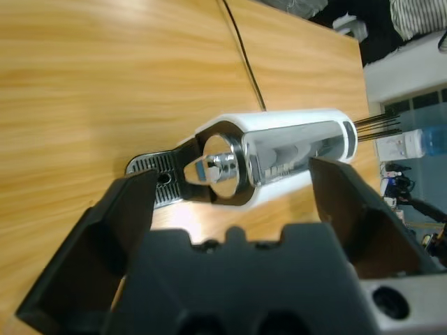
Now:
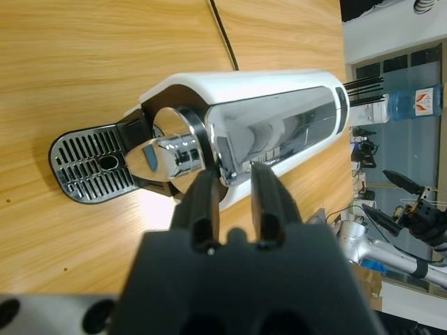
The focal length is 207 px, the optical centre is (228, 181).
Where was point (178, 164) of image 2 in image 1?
[220, 172]
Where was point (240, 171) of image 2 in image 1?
[267, 181]
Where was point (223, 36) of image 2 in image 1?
[255, 86]
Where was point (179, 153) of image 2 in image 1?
[222, 165]
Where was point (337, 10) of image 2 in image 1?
[357, 57]
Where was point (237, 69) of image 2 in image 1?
[264, 109]
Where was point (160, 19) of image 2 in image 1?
[207, 75]
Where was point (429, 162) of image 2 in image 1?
out of view
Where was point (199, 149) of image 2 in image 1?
[236, 163]
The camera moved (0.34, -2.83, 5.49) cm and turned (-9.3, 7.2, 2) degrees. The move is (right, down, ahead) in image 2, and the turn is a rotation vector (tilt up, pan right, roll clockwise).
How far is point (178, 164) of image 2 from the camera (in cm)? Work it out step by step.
In image 1: (220, 172)
Lens distortion: small
With the camera's turn undone = (220, 172) rotated by (9.3, -7.2, -2) degrees = (192, 138)
Parallax in y = 138 - 164 = -26 px
Pixels from centre = 138 - 181 = -43 px
Depth = (focal length * move down - pixels from centre * move ahead) / parallax = (207 * (-2.83) - (-43) * 5.49) / (-26) = (-585.81 - (-236.07)) / (-26) = -349.74 / (-26) = 13.5 cm
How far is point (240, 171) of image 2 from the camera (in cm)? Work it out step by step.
In image 1: (267, 181)
Lens distortion: small
With the camera's turn undone = (267, 181) rotated by (9.3, -7.2, -2) degrees = (240, 146)
Parallax in y = 146 - 171 = -25 px
Pixels from centre = 146 - 181 = -35 px
Depth = (focal length * move down - pixels from centre * move ahead) / parallax = (207 * (-2.83) - (-35) * 5.49) / (-25) = (-585.81 - (-192.15)) / (-25) = -393.66 / (-25) = 15.7 cm
